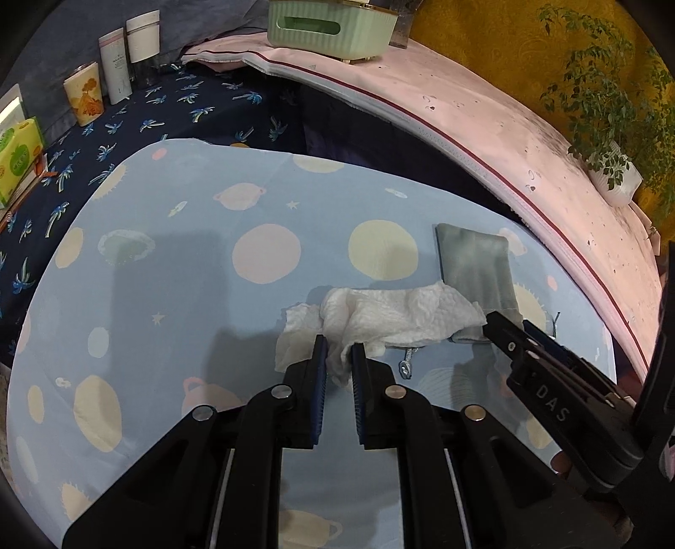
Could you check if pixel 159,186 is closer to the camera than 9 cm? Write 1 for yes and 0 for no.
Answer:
0
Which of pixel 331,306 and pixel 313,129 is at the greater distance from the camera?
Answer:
pixel 313,129
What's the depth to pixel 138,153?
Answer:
around 22.1 cm
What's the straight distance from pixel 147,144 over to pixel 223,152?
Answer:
around 15.9 cm
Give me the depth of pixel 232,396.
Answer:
around 12.2 cm
